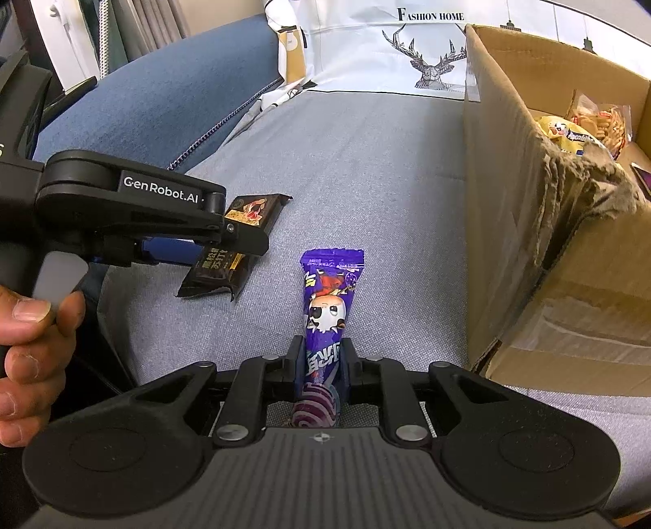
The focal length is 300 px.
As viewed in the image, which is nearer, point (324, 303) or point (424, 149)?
point (324, 303)

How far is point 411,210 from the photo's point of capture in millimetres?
237

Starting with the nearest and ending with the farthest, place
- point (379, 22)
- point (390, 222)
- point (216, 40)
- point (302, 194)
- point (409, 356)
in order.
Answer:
point (409, 356)
point (390, 222)
point (302, 194)
point (216, 40)
point (379, 22)

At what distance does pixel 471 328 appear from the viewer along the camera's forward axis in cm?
15.7

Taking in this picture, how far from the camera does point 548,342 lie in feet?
0.313

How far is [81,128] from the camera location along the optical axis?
19.2 centimetres

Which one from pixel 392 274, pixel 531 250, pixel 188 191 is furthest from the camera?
pixel 392 274

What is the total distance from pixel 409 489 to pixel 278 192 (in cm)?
27.2

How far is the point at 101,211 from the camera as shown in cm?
10.2

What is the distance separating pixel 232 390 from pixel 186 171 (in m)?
0.327

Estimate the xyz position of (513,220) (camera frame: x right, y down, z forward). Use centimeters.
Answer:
(6.8, -1.9, 9.1)

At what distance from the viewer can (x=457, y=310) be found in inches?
6.95

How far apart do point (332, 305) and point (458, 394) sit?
77 mm

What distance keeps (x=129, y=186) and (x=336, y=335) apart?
0.107 metres

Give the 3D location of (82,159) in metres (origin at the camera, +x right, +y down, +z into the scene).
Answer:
(-0.092, -0.043, 0.083)

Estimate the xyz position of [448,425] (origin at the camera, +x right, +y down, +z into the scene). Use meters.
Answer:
(0.032, 0.038, 0.065)

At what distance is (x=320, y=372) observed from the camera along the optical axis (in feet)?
0.392

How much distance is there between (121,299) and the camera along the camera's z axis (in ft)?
0.718

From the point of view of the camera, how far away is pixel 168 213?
0.379 ft

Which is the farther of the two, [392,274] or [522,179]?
[392,274]

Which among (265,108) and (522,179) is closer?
(522,179)

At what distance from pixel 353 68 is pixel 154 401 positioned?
23.62 inches

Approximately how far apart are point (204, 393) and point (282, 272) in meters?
0.144
